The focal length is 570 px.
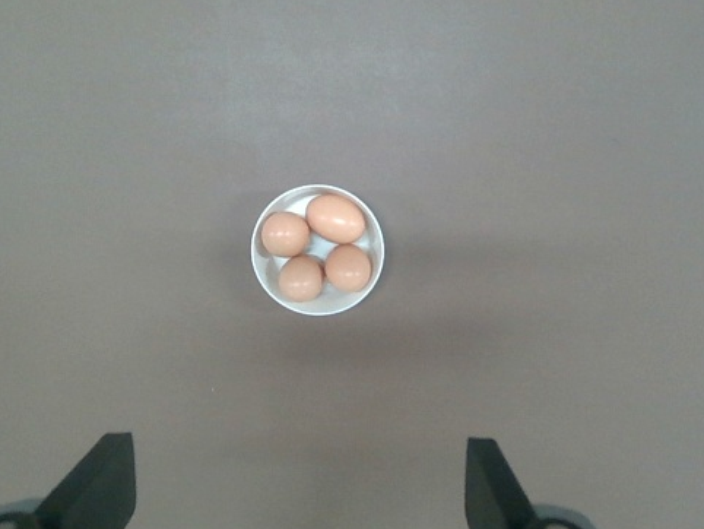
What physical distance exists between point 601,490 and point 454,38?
0.489 metres

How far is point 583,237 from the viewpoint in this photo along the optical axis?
554 millimetres

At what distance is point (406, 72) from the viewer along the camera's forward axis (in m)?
0.521

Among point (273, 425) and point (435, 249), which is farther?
point (273, 425)

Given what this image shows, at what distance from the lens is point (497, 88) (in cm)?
52.5

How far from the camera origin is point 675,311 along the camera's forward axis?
0.570 m

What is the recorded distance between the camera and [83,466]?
130 millimetres

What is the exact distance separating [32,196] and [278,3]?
302mm

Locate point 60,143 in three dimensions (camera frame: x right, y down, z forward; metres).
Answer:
(-0.280, -0.116, 0.532)

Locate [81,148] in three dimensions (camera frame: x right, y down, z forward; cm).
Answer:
(-26.1, -11.2, 53.3)

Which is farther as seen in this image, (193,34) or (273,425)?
(273,425)

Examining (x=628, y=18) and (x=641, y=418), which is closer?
(x=628, y=18)

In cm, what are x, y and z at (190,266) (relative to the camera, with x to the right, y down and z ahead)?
(-16.0, 0.2, 55.7)

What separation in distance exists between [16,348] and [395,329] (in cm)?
38.8

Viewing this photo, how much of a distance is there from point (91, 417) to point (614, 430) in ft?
1.793

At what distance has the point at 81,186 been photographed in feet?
1.774

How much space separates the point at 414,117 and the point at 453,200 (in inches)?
3.47

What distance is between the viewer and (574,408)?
591mm

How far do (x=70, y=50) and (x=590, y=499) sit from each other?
27.31 inches

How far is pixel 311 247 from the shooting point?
1.768 feet

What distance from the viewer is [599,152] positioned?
1.763 feet
